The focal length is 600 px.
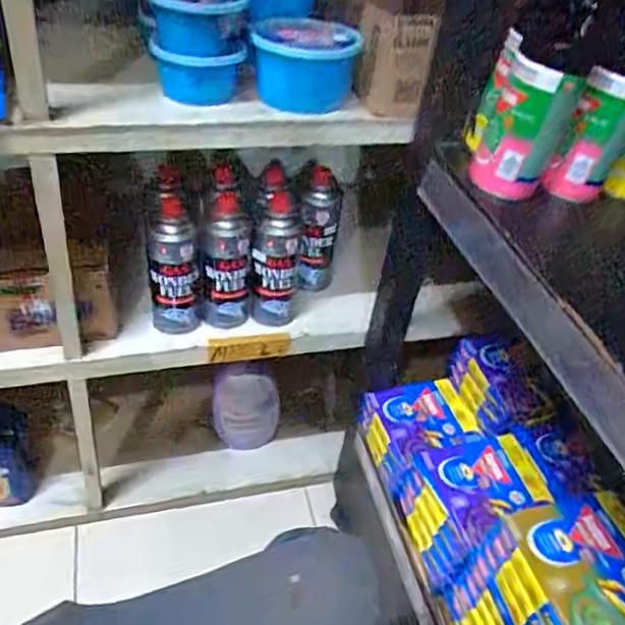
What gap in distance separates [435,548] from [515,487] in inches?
4.83

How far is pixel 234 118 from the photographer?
60.7 cm

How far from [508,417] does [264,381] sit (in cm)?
40.2

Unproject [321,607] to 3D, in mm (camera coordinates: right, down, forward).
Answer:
(7, 227, 466)

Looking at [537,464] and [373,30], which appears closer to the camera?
[373,30]

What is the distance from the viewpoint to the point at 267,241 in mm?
766

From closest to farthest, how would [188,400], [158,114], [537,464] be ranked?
[158,114]
[537,464]
[188,400]

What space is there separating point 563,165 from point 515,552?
369 mm

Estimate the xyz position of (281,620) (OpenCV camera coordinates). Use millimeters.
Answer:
(-23, 233, 457)

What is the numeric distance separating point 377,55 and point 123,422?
819mm

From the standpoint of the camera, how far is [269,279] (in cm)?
79.9

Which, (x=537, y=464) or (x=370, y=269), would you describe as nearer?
(x=537, y=464)

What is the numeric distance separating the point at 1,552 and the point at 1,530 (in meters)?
0.038

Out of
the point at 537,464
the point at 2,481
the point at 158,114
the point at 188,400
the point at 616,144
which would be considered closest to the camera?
the point at 616,144

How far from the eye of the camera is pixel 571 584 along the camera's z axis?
1.807ft

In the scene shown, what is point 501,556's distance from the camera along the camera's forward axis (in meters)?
0.606

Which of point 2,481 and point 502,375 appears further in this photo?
point 2,481

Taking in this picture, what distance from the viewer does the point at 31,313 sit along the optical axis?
0.747 m

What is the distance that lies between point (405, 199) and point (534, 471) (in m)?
0.437

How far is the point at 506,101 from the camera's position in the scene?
0.519 metres

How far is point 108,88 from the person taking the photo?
0.611 metres

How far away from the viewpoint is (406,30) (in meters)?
0.579

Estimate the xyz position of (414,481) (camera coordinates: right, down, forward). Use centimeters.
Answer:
(12.8, 21.3, 75.7)
